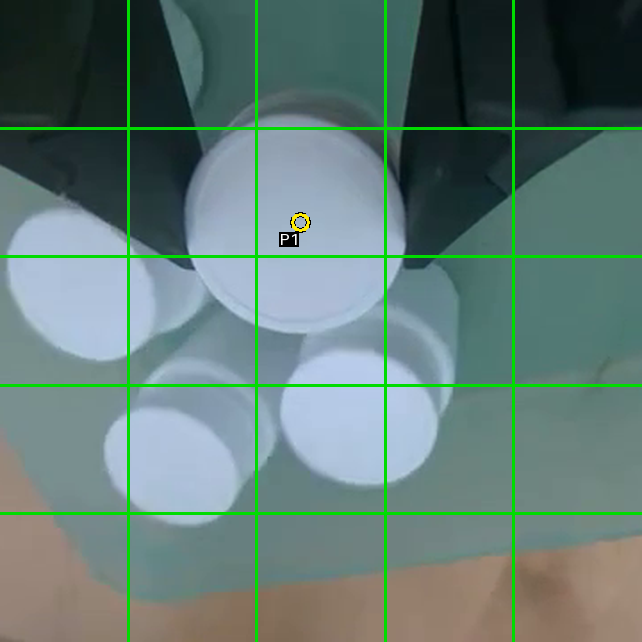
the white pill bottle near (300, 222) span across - 35 mm
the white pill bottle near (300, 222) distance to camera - 93 mm
